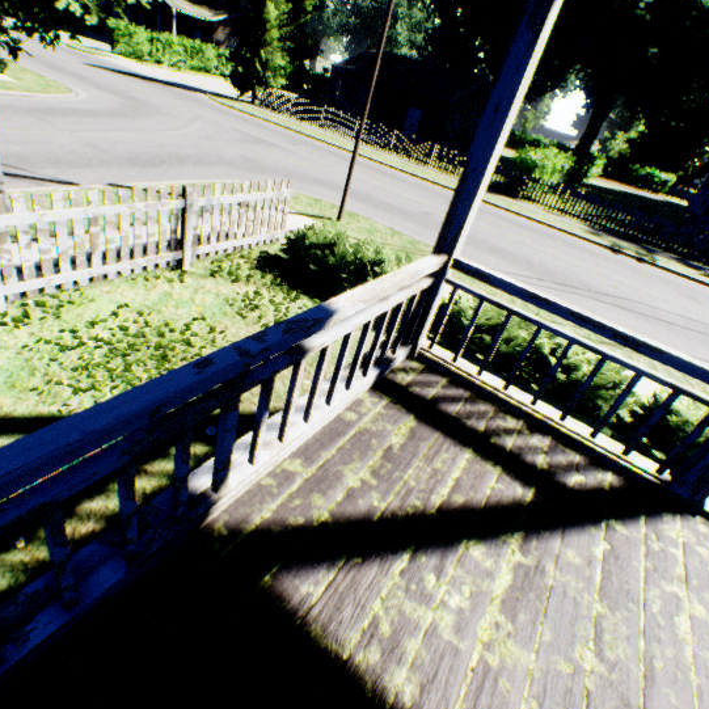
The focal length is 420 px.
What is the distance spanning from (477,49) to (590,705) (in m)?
67.0

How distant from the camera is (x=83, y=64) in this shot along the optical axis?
75.2ft

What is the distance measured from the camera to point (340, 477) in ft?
9.16

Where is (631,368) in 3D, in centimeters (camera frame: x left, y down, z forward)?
(-212, 10, 328)

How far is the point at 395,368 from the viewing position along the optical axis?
3982mm

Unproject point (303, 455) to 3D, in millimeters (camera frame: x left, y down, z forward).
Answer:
(348, 671, 2860)

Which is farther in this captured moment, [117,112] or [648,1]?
[648,1]

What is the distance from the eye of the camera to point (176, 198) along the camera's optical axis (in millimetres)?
5834

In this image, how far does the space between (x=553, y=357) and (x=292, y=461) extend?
4.58 m

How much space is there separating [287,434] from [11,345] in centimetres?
359

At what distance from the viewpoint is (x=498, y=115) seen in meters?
3.05

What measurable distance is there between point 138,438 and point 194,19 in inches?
2295

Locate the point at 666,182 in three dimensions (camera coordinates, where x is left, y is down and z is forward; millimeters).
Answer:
(-37020, -20521, 49620)

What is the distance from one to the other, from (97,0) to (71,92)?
1414cm

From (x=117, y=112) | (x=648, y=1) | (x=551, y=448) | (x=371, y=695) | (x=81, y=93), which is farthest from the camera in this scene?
(x=648, y=1)

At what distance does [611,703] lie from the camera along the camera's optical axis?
7.03 feet

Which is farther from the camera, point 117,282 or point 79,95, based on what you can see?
point 79,95

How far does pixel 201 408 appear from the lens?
1782 mm

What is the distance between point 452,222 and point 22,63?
25.5 metres

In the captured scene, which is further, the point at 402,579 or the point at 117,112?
the point at 117,112

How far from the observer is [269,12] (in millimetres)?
23741

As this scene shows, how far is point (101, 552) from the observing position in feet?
6.50

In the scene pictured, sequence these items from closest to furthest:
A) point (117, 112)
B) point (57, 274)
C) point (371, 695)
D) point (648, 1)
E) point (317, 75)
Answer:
point (371, 695) < point (57, 274) < point (117, 112) < point (648, 1) < point (317, 75)
